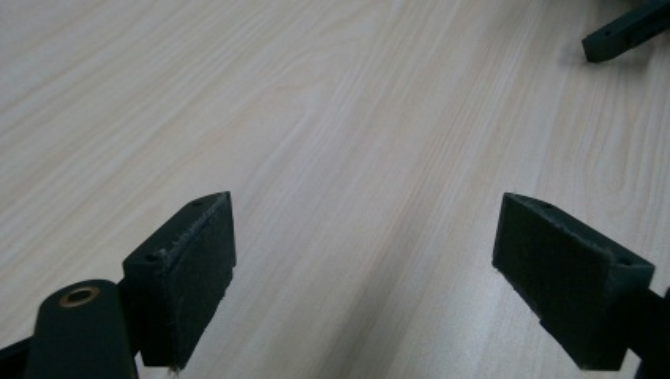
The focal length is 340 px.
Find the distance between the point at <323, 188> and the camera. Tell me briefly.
Somewhere near 16.6 cm.
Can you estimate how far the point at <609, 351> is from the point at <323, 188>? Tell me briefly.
Straight line: 12.0 cm.
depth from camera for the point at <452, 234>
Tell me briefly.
Its depth is about 15.6 cm.
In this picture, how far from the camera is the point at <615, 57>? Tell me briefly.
Roughly 22.0 cm.
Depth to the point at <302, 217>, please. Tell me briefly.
About 15.9 cm.
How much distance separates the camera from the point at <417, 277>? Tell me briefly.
I'd estimate 14.6 cm.
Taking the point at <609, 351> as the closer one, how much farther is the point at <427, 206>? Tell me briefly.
About 9.7 cm further away.
